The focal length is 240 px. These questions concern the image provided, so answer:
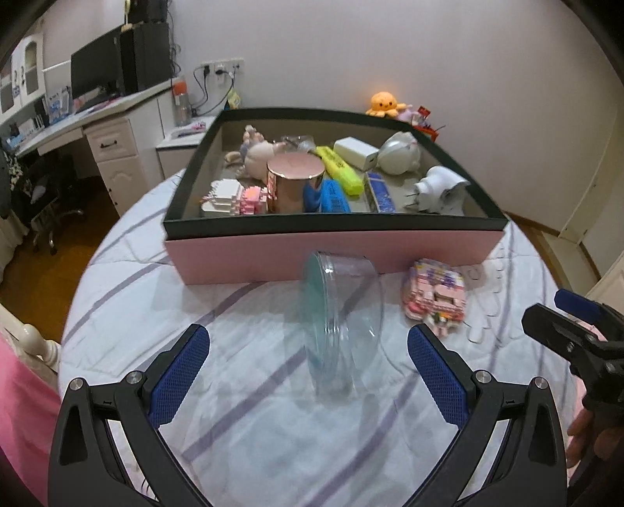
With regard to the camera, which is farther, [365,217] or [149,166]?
[149,166]

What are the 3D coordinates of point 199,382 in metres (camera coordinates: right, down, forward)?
(-0.062, 0.073, 0.117)

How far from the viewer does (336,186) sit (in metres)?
0.228

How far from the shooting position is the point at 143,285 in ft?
0.497

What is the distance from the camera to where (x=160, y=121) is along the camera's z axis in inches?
35.22

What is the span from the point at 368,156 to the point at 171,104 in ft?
4.076

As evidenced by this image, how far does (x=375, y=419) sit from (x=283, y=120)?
33.7cm

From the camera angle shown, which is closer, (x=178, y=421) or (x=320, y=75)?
(x=178, y=421)

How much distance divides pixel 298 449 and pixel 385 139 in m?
0.374

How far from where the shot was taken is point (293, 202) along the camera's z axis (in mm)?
177

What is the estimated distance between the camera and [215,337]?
13.7 cm

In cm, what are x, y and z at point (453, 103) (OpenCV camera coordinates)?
(88.6, -92.0, 102.3)

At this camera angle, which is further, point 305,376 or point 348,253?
point 348,253

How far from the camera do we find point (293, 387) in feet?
0.403

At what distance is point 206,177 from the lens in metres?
0.211

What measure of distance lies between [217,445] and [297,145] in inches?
11.67

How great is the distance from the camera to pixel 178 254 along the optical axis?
5.37 inches

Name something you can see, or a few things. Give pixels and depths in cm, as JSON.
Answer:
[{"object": "pink brick model", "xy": [435, 298], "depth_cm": 14.8}, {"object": "white plug adapter", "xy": [436, 191], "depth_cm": 20.9}, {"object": "teal lid", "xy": [339, 319], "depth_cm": 11.0}, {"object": "plush toy", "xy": [254, 152], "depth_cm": 21.9}, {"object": "pink box", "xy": [247, 257], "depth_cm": 14.7}, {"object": "rose-gold tin", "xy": [295, 183], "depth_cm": 16.5}]
